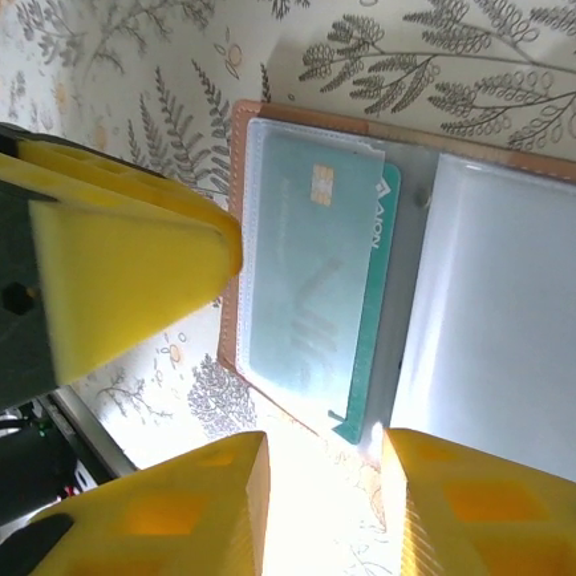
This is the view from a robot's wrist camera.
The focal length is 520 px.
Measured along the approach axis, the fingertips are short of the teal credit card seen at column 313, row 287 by 0.069 meters.
